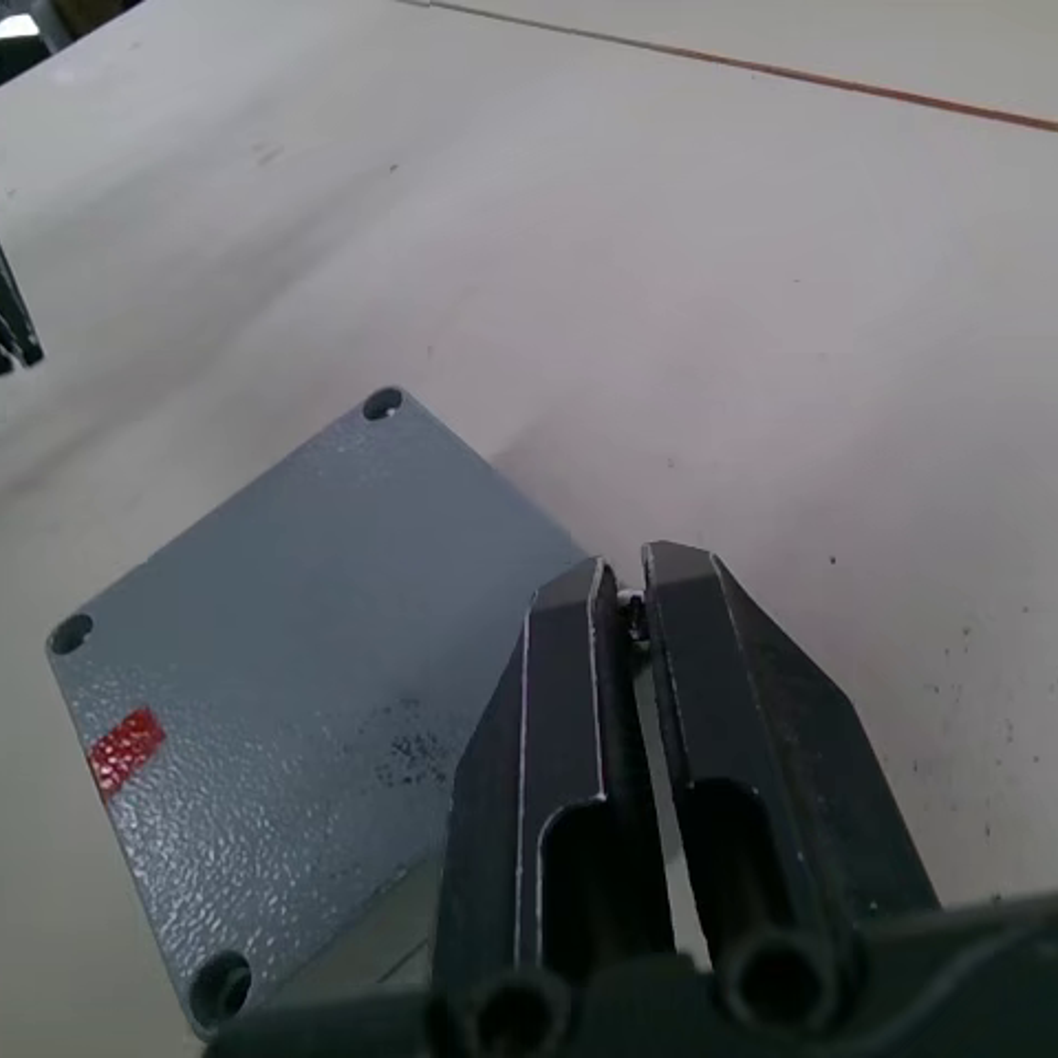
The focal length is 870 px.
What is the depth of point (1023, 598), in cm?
15.4
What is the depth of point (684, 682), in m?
0.073
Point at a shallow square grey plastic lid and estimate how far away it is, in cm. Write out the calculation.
Location: (314, 644)
Endpoints: (119, 842), (554, 525)
Size in the image = sqrt((554 - 119)**2 + (842 - 525)**2) = 538 px
Real size ~ 6.8 cm
Distance = focal length * real size / size in the image = 870 * 6.8 / 538 = 11.0 cm
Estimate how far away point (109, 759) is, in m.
0.113
